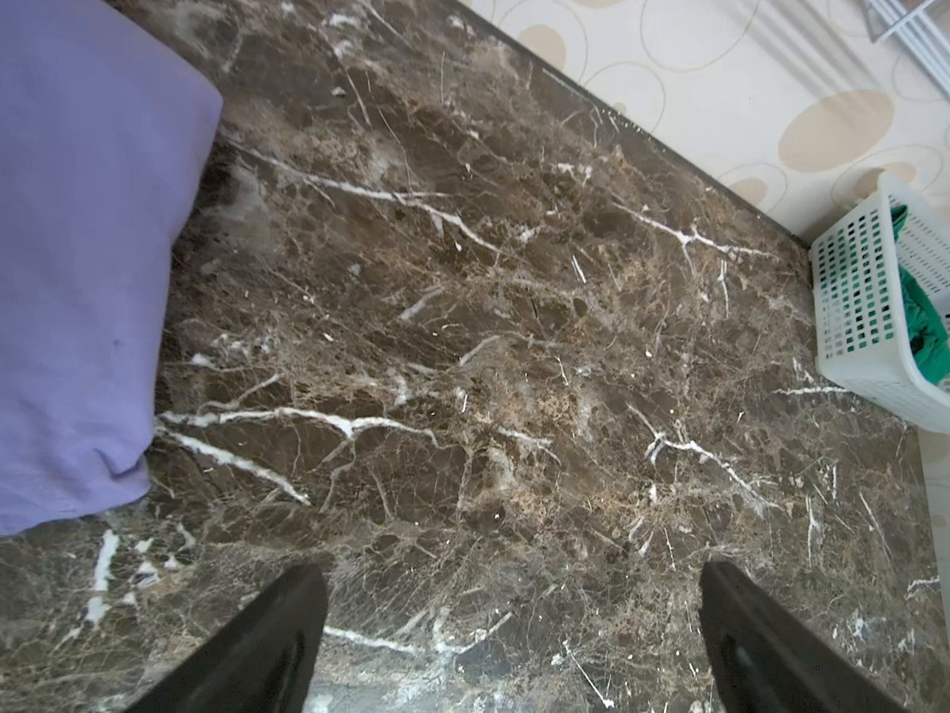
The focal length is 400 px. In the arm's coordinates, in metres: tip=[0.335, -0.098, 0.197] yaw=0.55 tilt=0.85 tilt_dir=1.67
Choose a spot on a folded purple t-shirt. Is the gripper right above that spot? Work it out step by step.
Folded purple t-shirt: at (54, 277)
Spot straight below the gripper: (380, 515)
Gap right in the image ≈ -0.155 m
Gap up in the image ≈ 0.103 m
Image right, in the arm's axes = (cos(yaw), sin(yaw)) = (cos(0.55), sin(0.55)) = (0.853, 0.523)
Image up, in the arm's axes = (-sin(yaw), cos(yaw)) = (-0.523, 0.853)
Move = gap right × image right + gap up × image up = -0.155 × (0.853, 0.523) + 0.103 × (-0.523, 0.853) = (-0.186, 0.007) m
Goal = tip + move = (0.335, -0.098) + (-0.186, 0.007) = (0.149, -0.091) m
Distance to move = √((-0.186)² + 0.007²) = 0.186 m
Lined up (within 0.02 m)? 0.186 ≥ 0.02, so no
